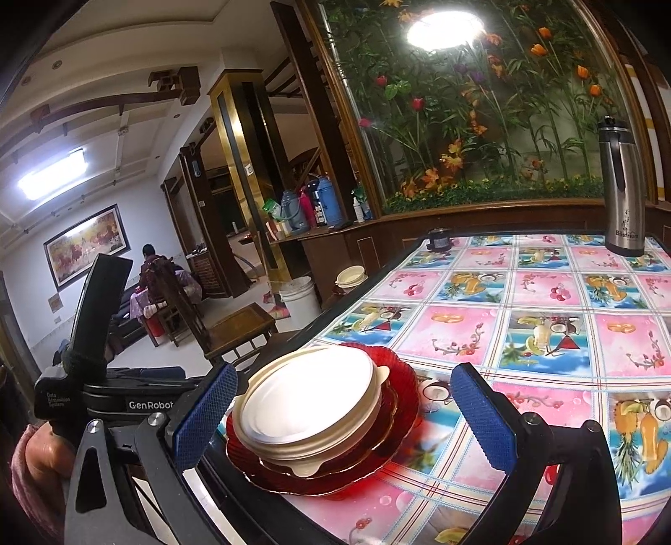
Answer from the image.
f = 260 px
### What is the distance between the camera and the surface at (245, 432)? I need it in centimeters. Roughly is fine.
18 cm

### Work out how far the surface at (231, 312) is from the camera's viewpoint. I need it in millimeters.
3185 mm

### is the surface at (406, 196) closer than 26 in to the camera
No

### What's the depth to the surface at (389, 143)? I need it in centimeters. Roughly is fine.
141 cm

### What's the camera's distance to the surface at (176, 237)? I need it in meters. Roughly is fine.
4.23 m

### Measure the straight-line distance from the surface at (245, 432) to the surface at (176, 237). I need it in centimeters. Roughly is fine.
526 cm

